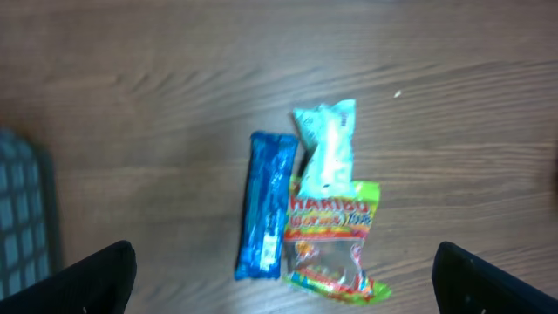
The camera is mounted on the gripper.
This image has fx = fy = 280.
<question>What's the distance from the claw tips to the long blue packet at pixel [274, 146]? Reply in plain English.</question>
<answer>The long blue packet at pixel [274, 146] lies roughly 27.4 cm from the fingertips.</answer>
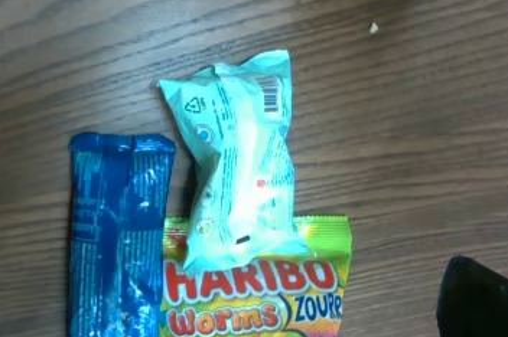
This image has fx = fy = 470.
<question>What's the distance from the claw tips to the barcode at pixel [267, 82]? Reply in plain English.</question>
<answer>The barcode at pixel [267, 82] lies roughly 19.6 cm from the fingertips.</answer>
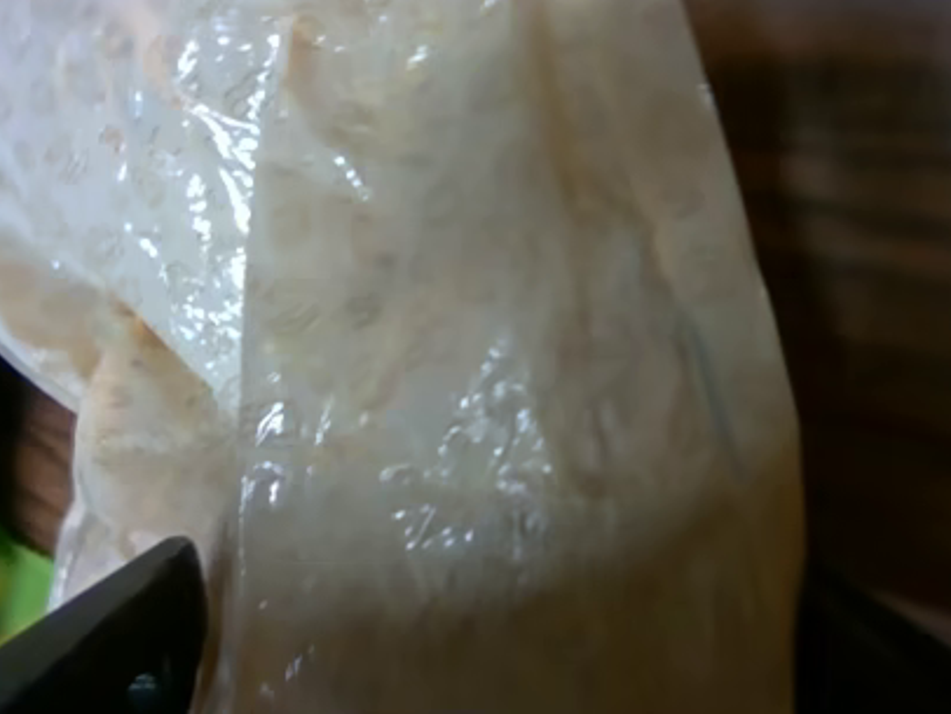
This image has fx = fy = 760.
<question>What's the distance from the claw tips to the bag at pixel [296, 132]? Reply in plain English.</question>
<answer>The bag at pixel [296, 132] lies roughly 5.8 cm from the fingertips.</answer>
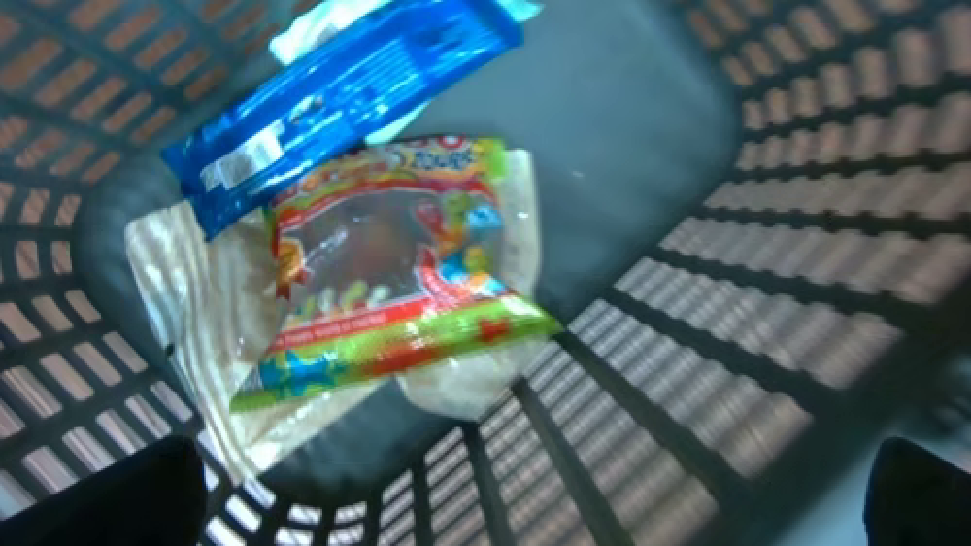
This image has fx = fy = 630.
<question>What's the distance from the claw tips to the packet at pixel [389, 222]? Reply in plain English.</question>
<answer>The packet at pixel [389, 222] lies roughly 25.8 cm from the fingertips.</answer>
